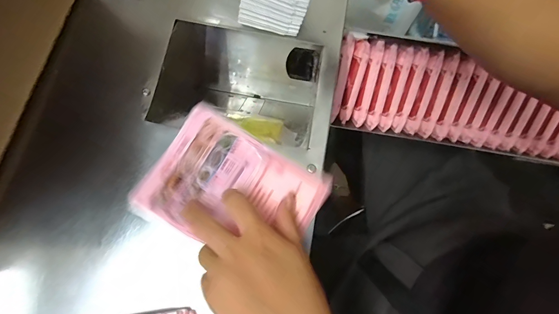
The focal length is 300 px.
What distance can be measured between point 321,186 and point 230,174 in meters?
0.093

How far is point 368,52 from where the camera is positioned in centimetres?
38.3

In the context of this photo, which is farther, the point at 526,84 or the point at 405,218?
the point at 405,218

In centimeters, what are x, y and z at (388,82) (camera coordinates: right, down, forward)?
(14.6, -10.0, 39.9)

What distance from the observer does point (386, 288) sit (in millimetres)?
349

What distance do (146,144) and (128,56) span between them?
5.34 inches

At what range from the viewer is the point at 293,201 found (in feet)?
0.913

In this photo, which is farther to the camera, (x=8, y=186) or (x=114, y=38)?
(x=114, y=38)

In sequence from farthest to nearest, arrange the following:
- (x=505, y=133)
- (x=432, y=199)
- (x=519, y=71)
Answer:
(x=432, y=199) > (x=505, y=133) > (x=519, y=71)

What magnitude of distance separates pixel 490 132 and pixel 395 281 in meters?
0.250

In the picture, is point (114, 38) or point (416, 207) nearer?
point (114, 38)

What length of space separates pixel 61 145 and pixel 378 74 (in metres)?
0.384

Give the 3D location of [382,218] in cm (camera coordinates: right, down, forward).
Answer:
(17.2, 10.3, 49.8)

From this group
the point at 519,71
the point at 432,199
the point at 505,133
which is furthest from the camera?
the point at 432,199

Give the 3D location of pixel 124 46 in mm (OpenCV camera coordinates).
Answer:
(-194, -139, 373)

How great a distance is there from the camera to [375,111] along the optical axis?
417mm

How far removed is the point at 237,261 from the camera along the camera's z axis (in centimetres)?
22.1

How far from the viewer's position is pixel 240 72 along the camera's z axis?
48.6cm

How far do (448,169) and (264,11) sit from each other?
385 mm

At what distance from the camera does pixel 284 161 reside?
0.299 m

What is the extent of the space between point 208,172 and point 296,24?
0.600 feet

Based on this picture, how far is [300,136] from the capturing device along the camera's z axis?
0.362m

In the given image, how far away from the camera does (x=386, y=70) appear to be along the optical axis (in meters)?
0.392
